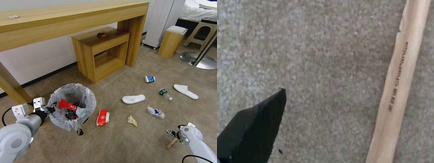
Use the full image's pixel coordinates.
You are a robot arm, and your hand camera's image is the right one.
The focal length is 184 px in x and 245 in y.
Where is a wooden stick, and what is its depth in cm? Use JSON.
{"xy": [392, 88], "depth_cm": 13.0}
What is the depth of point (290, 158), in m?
0.144
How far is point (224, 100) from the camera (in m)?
0.143
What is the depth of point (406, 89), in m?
0.127
